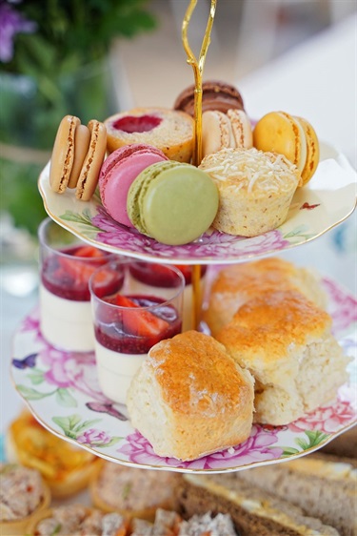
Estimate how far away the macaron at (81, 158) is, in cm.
67.0
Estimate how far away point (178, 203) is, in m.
0.636
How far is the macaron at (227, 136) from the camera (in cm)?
69.2
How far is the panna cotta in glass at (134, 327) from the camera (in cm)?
72.4
